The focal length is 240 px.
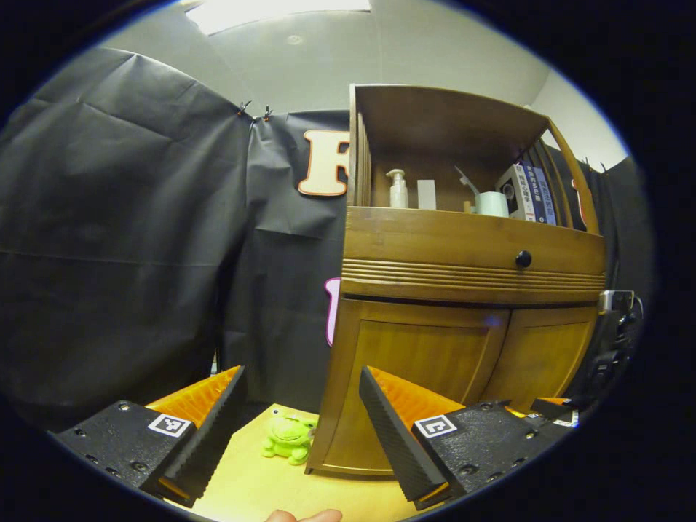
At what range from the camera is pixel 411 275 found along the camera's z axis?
30.5 centimetres

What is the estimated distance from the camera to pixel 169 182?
1.280 ft

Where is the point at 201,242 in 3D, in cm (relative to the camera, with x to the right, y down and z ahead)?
(-35.3, -5.2, 48.2)

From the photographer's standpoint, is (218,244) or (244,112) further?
(244,112)

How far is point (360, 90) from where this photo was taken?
0.42 metres

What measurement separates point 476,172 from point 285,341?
89.1cm

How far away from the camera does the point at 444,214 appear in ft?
1.02

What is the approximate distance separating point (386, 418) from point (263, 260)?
651mm

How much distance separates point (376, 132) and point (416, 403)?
28.61 inches

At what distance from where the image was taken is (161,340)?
14.33 inches

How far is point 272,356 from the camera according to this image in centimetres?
67.6

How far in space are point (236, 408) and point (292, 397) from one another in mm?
752

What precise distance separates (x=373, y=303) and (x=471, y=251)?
0.16 meters

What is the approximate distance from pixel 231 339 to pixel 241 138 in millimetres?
761

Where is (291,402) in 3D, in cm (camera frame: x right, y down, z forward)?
(-17.8, 58.2, 68.0)

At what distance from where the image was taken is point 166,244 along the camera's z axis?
39.3cm

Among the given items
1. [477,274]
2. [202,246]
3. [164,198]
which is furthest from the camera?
[202,246]

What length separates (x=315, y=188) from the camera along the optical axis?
0.75 meters

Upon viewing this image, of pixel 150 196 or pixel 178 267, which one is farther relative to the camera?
pixel 178 267

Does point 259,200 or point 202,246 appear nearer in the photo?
point 202,246

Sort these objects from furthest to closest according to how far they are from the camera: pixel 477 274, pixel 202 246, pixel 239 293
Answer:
1. pixel 239 293
2. pixel 202 246
3. pixel 477 274

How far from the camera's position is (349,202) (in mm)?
363

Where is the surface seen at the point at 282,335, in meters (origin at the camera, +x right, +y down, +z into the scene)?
(-0.205, 0.273, 0.690)
